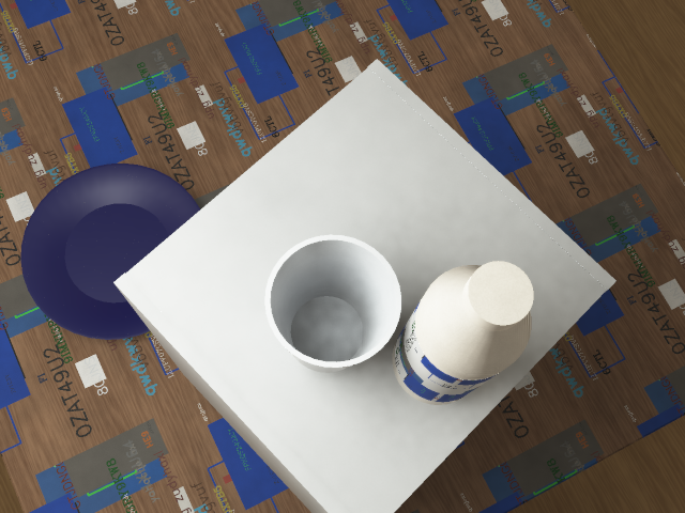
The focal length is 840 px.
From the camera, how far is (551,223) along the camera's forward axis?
1.890 ft

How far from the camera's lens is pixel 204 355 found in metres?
0.536

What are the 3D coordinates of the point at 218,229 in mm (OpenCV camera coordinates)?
(-83, -18, 561)

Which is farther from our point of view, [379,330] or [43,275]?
[43,275]

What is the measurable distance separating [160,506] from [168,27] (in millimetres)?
565

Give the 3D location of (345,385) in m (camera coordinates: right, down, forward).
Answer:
(0.002, 0.082, 0.535)

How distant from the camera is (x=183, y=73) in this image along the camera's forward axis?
1.012m

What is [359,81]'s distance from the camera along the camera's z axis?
1.968ft

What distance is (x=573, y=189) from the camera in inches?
39.30

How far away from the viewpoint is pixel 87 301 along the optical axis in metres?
0.916

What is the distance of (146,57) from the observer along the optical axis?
3.332ft

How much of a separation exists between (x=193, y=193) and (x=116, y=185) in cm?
8.7

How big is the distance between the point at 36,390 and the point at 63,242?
16.6 cm

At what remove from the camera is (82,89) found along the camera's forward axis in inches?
39.30

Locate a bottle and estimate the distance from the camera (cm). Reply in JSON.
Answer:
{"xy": [463, 331], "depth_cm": 39.9}

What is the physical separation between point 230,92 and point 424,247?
518mm

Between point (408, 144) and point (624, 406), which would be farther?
point (624, 406)

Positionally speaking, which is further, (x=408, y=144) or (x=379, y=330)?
(x=408, y=144)

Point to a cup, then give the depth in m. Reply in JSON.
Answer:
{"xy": [333, 301], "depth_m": 0.547}

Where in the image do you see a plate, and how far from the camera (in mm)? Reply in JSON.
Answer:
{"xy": [99, 244], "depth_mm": 939}
